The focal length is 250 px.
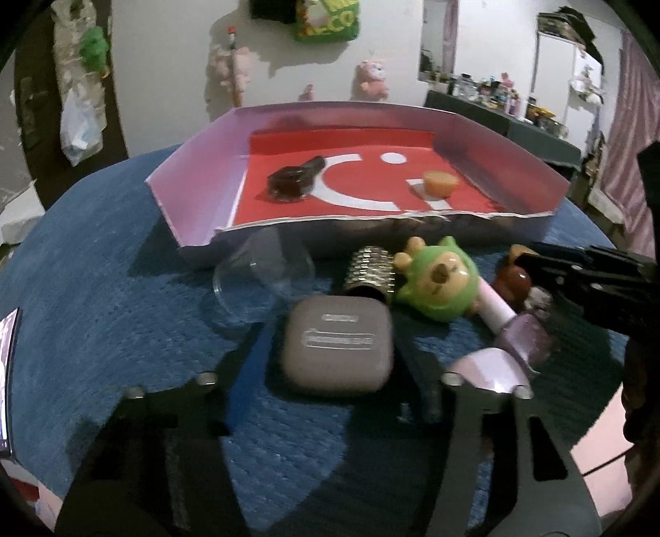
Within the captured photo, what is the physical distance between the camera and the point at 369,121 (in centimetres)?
29.7

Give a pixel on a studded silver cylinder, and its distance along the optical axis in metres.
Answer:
[369,273], 0.127 metres

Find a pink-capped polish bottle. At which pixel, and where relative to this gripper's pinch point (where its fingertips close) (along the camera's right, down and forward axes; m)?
(520, 335), offset (0.101, 0.002, -0.030)

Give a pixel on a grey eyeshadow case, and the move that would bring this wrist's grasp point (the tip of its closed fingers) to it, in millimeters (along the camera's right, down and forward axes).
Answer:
(338, 347), offset (5, 0, -29)

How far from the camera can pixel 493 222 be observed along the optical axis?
148 millimetres

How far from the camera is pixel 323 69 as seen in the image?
42.12 inches

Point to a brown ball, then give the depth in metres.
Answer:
(512, 283), 0.129 metres

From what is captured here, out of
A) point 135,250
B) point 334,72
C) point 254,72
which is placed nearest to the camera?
point 135,250

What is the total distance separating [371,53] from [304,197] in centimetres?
141.2

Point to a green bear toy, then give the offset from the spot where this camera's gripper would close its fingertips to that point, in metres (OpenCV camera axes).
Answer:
(437, 281), offset (0.054, -0.026, -0.014)

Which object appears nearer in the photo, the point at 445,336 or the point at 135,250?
the point at 445,336

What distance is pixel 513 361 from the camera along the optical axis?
3.69 inches

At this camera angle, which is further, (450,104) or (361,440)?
(450,104)

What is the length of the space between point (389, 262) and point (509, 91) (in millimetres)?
2102

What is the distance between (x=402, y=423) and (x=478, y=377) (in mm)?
38

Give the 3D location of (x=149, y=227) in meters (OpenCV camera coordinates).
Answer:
(-0.166, -0.034, 0.194)

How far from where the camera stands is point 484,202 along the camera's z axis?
0.23 metres

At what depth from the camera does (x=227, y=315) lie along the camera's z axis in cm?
13.3

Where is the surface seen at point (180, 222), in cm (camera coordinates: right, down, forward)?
(-9.3, -2.6, 14.1)

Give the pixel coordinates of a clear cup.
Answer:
(264, 281)

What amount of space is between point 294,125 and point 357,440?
0.32 m

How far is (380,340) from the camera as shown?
103mm

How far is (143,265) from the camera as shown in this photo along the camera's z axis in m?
0.16
